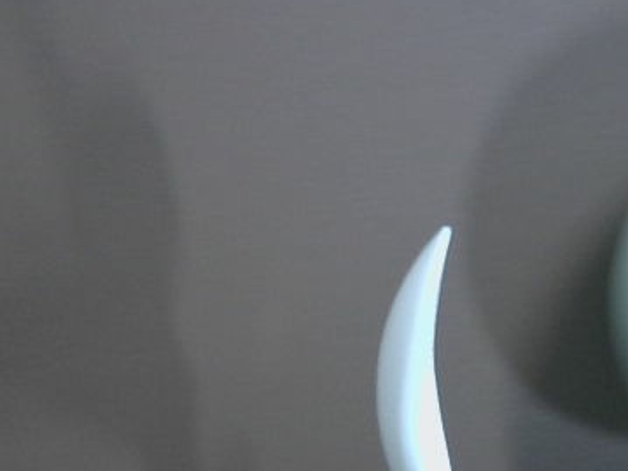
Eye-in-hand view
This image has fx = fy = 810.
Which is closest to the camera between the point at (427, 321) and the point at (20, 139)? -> The point at (427, 321)
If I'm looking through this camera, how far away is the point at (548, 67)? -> 250 mm
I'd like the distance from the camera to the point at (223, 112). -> 243 mm
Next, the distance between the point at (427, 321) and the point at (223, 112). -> 117 mm
